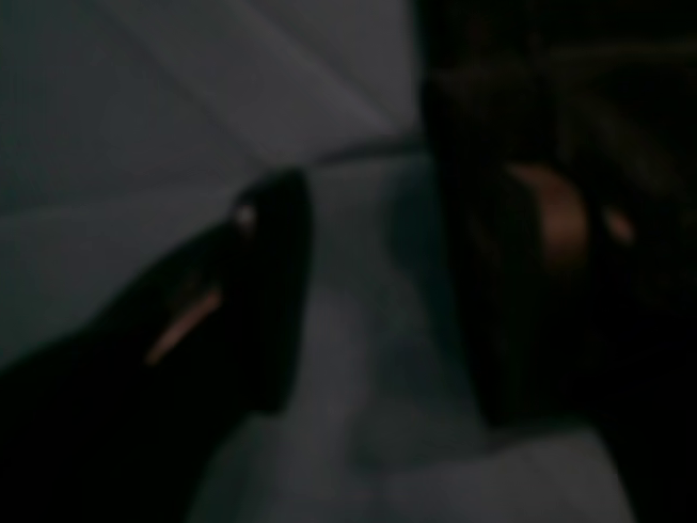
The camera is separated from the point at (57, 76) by 15.6 centimetres.
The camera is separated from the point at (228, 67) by 15.4 centimetres.
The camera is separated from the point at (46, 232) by 15.4 centimetres.
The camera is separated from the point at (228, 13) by 15.5 centimetres.
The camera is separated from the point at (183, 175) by 15.3 centimetres.
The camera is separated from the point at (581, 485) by 14.4 centimetres.
